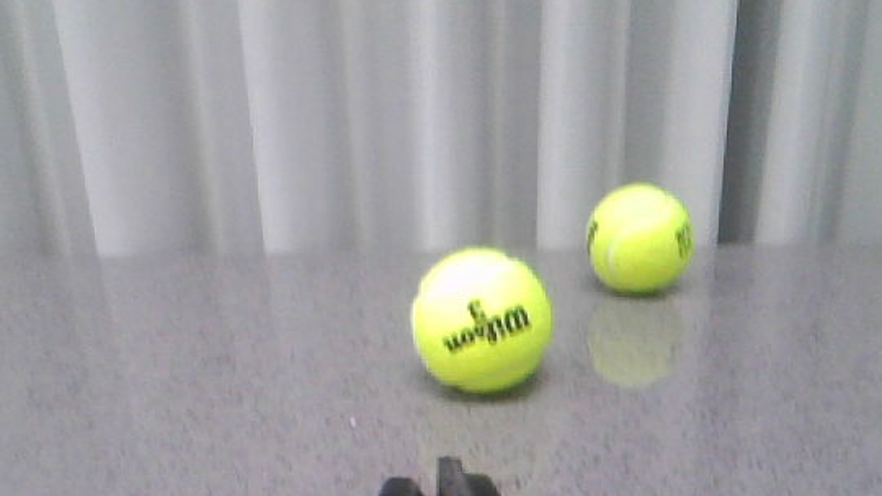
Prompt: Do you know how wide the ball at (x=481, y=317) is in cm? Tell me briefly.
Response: The ball at (x=481, y=317) has a width of 6.6 centimeters.

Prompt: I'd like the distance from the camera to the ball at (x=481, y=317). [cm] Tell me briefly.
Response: The camera is separated from the ball at (x=481, y=317) by 36.7 centimeters.

